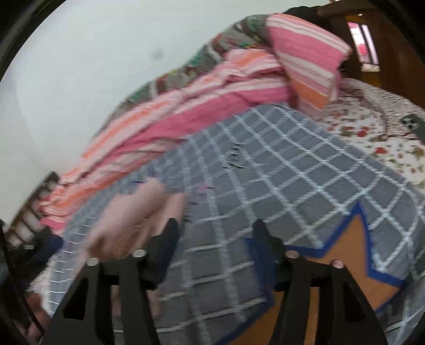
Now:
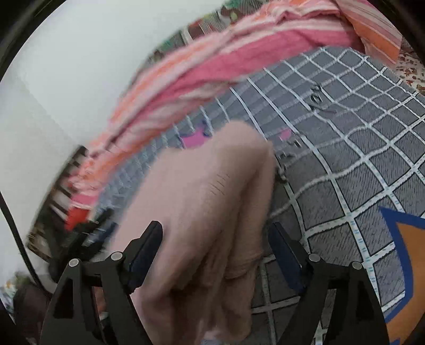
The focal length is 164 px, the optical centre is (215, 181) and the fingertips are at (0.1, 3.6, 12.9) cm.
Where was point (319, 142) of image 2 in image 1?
[220, 193]
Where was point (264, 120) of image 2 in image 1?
[194, 175]
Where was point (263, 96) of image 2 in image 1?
[197, 154]
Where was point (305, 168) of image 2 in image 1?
[201, 211]
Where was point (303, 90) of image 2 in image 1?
[227, 149]
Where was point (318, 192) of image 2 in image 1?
[202, 228]
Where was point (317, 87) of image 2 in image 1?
[238, 146]
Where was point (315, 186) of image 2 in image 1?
[202, 224]
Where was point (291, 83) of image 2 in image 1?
[222, 142]
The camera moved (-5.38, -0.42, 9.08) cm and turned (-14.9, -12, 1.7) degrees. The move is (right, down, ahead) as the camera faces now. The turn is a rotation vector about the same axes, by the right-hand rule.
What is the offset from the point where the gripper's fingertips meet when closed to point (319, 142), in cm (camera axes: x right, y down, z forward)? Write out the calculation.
Match in image 1: (220, 193)
Lens distortion: too large to triangulate
Estimated depth ~ 14.3 cm
Right of the camera ~ 10.8 cm
Down from the camera ~ -4.0 cm
Offset = (right, down, depth) - fingertips = (10.8, -4.0, 14.3) - (0.1, 3.6, 12.9) = (10.7, -7.6, 1.4) cm
Would the fingertips close on that exact spot? no
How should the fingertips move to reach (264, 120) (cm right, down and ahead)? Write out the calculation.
Match in image 1: (194, 175)
Lens distortion: too large to triangulate
Estimated depth ~ 23.6 cm
Right of the camera ~ 7.6 cm
Down from the camera ~ -9.4 cm
Offset = (right, down, depth) - fingertips = (7.6, -9.4, 23.6) - (0.1, 3.6, 12.9) = (7.5, -13.0, 10.7) cm
Would the fingertips close on that exact spot? no
